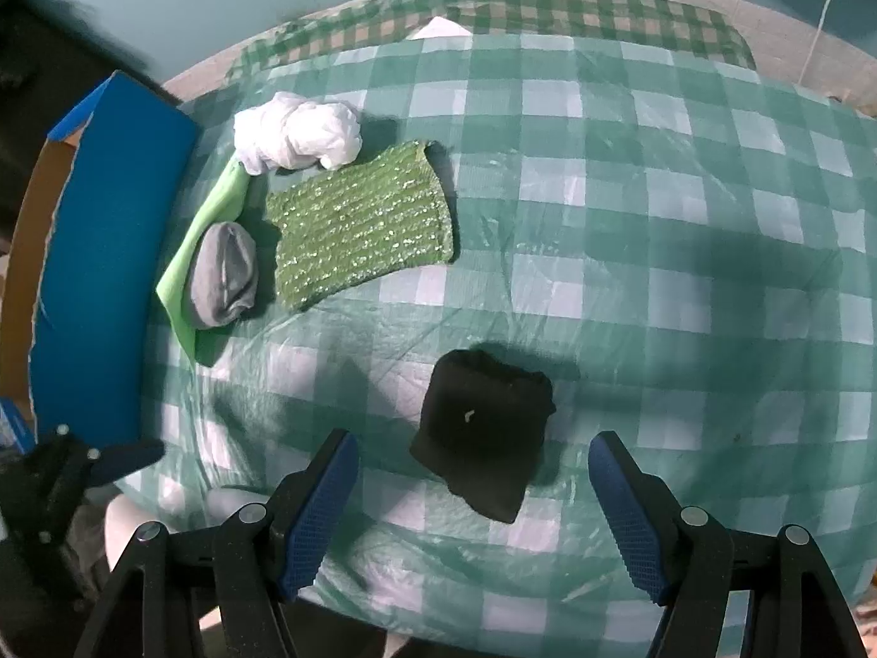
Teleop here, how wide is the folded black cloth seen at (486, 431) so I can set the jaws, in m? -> 0.050 meters
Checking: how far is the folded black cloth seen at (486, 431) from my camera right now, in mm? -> 142 millimeters
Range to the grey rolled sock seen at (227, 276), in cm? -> 18.2 centimeters
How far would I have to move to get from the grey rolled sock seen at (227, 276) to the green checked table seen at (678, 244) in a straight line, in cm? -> 23.9 centimeters
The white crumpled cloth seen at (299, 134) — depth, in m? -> 0.173 meters
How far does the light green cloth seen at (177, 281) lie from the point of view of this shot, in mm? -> 172 millimeters
